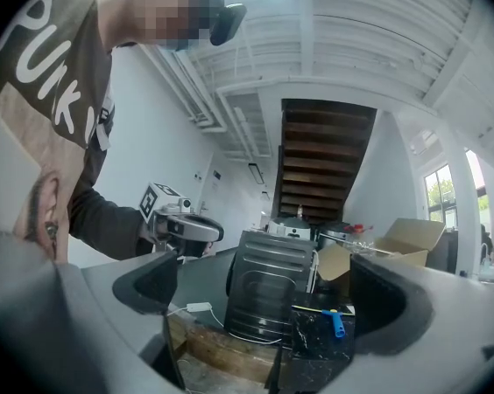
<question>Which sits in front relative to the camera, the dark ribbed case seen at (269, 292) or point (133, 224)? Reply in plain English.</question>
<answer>It's point (133, 224).</answer>
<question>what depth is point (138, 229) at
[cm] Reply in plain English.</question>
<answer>Estimated at 23 cm.</answer>
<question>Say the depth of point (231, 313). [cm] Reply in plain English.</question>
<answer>79 cm, roughly.</answer>
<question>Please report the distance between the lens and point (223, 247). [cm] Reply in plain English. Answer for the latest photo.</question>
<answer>About 324 cm.</answer>
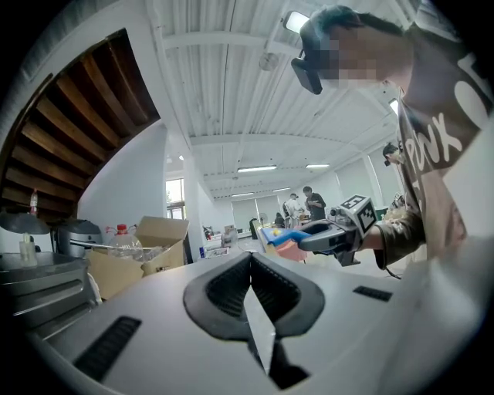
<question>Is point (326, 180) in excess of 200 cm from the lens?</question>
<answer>yes</answer>
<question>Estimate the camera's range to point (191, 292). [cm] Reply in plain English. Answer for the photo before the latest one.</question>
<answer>Roughly 128 cm.</answer>
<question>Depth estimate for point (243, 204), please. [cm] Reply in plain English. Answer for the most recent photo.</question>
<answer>The camera is 543 cm from point (243, 204).</answer>
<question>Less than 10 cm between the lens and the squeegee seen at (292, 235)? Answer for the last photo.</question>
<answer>no</answer>
